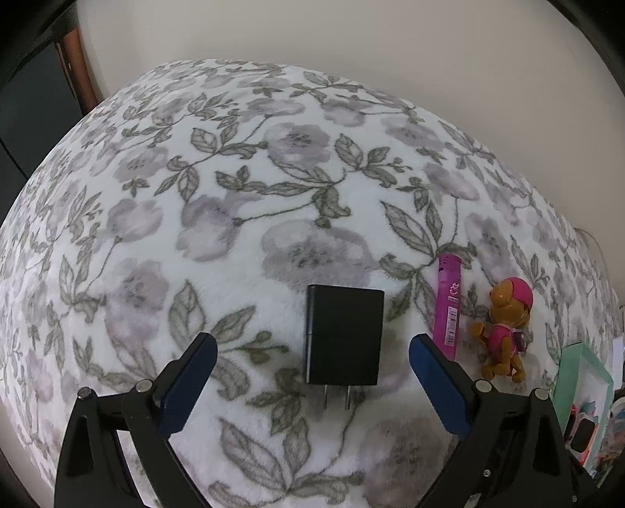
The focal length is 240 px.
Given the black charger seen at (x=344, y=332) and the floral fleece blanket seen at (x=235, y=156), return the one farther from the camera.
The floral fleece blanket.
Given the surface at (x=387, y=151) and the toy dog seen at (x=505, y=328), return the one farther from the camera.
The surface at (x=387, y=151).
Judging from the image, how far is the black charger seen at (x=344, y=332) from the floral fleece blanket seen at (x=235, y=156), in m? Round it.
0.18 m.
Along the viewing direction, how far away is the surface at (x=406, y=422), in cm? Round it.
12 cm.
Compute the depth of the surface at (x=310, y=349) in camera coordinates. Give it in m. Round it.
0.11 m.
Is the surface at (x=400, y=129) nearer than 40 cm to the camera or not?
Yep.
